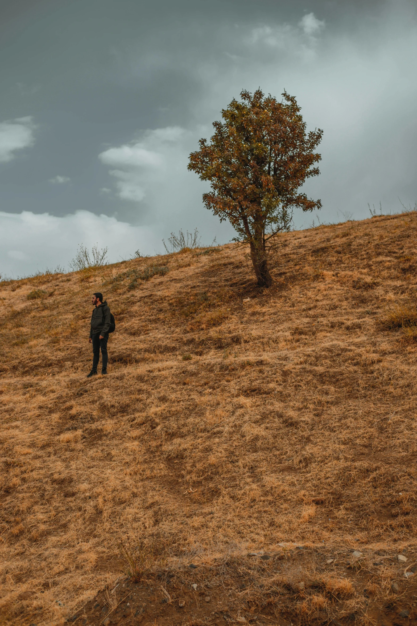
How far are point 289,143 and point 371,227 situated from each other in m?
5.86

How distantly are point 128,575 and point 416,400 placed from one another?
466cm

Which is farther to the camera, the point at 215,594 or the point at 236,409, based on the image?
the point at 236,409

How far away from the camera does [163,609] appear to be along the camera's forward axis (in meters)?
3.22

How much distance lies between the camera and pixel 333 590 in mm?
3082

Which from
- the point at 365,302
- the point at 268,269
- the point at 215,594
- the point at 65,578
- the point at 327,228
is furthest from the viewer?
the point at 327,228

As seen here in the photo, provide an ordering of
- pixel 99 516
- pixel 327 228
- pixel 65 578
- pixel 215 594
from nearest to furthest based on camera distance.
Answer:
pixel 215 594 < pixel 65 578 < pixel 99 516 < pixel 327 228

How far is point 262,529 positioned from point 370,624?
5.50 ft

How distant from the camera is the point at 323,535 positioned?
401cm

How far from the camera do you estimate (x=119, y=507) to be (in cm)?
519

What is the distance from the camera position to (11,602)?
374 centimetres

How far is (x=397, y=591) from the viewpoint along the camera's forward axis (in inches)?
117

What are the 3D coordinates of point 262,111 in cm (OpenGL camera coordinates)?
(163, 606, -1180)

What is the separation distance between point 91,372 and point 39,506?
15.2 feet

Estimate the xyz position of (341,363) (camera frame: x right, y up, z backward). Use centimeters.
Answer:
(256, -97, -758)

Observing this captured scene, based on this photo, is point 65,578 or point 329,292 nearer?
point 65,578

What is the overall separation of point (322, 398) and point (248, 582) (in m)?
3.73

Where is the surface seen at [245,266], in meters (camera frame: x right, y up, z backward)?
(1.49, 1.85, -15.73)

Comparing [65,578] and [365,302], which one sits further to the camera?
[365,302]

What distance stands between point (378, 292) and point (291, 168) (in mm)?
4603

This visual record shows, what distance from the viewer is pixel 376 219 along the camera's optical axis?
1742 cm

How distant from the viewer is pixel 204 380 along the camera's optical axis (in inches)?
328

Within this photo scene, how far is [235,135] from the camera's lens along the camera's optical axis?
11.8 metres
